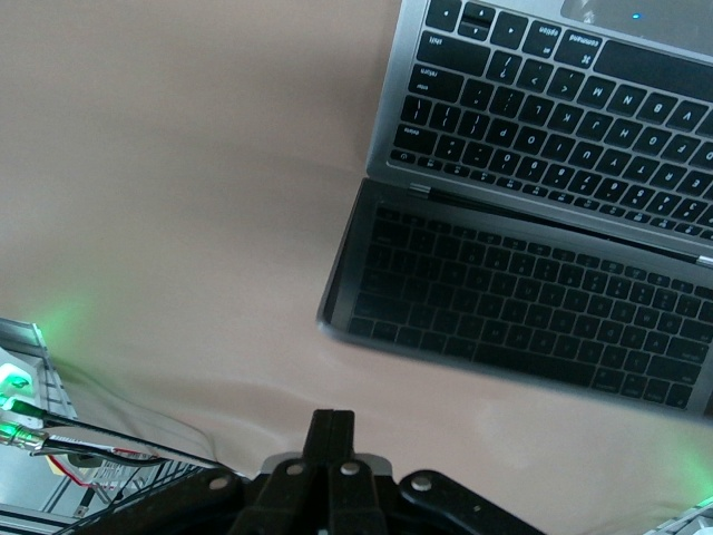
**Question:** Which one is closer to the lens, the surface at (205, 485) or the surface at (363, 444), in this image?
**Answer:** surface at (205, 485)

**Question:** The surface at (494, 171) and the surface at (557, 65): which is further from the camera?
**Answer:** surface at (494, 171)

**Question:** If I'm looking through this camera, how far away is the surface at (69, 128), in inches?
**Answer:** 12

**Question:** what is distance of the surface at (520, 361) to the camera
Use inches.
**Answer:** 11

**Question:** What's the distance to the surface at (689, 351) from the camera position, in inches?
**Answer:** 12

